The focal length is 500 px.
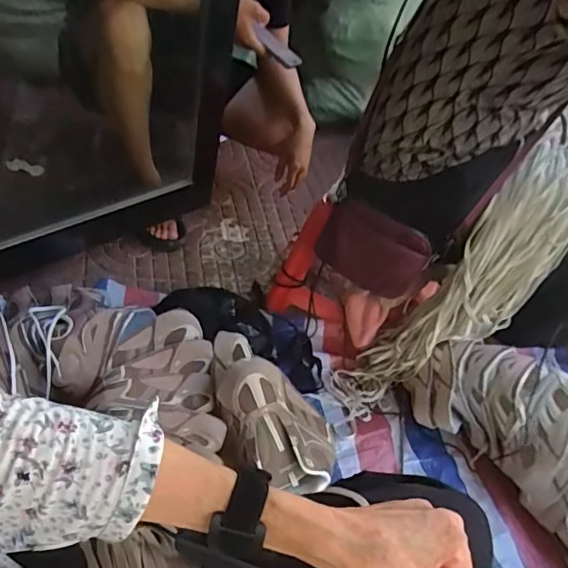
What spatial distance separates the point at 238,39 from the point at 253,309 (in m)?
0.596

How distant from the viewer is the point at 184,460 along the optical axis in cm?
30.2

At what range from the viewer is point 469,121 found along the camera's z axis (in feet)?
2.989

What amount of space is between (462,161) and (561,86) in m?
0.147

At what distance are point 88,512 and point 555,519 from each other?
942 millimetres

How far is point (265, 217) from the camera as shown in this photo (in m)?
1.566

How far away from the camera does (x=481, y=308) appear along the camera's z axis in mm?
1028

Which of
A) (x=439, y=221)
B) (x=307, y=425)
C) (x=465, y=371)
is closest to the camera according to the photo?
(x=307, y=425)

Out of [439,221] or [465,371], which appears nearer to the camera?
[439,221]

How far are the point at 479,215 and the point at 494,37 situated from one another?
0.846 ft

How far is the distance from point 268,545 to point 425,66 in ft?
2.613

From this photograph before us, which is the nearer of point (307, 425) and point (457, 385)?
point (307, 425)

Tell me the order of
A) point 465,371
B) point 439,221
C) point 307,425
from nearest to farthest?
point 307,425, point 439,221, point 465,371

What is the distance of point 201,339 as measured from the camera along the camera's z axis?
91.2 cm

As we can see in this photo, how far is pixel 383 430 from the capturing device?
41.66 inches

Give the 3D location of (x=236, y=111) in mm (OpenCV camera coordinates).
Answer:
(-161, -479, 1574)

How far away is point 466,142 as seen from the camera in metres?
0.932

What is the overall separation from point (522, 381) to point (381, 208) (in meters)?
0.418

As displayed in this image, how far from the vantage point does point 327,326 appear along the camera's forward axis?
1.188 m

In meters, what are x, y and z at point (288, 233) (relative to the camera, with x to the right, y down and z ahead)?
(-0.008, -0.132, 1.582)

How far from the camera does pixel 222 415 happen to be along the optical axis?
84.3cm

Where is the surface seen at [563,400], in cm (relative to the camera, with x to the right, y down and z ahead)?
(48.3, 22.5, 100.1)

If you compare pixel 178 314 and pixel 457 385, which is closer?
pixel 178 314
